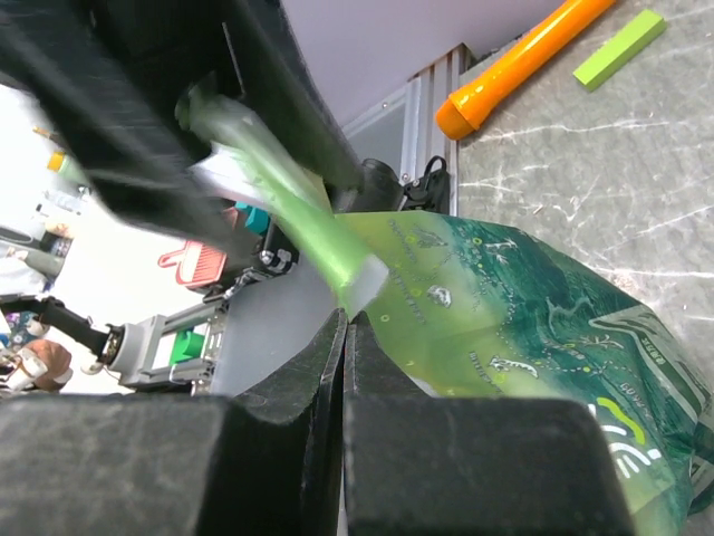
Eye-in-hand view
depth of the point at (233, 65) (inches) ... 7
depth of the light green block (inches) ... 15
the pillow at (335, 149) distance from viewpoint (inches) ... No pillow in view.
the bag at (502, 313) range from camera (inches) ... 9
